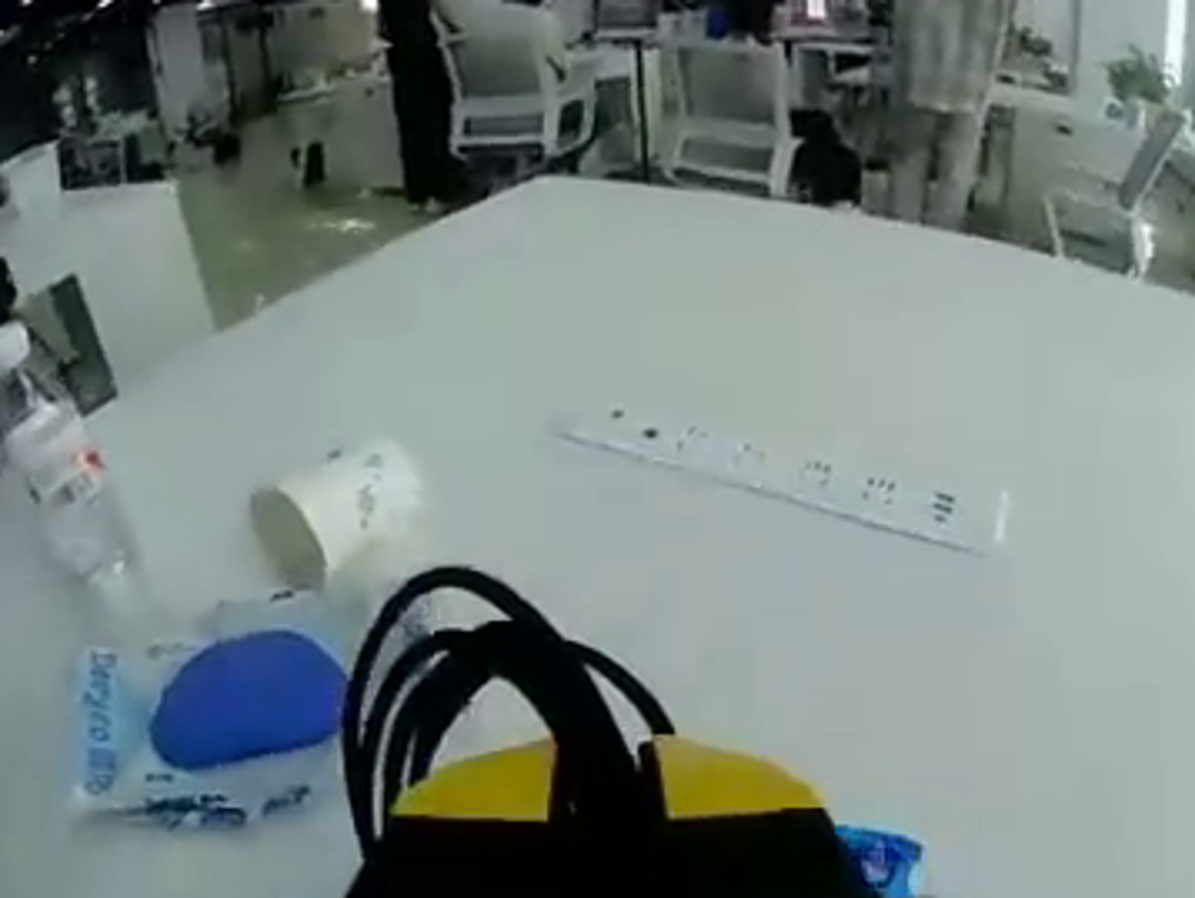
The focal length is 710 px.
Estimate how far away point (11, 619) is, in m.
0.342
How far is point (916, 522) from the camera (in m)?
0.385
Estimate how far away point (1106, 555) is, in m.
0.344
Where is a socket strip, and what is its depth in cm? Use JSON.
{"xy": [946, 512], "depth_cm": 39.1}
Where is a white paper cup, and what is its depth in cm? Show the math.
Position in the image: (332, 512)
Edges: (320, 468), (362, 552)
Apparent size = √((362 - 320)² + (552 - 468)²) = 94 px
Physical size ≈ 4.9 cm
Depth = focal length · physical size / apparent size = 710 · 4.9 / 94 = 37.0 cm
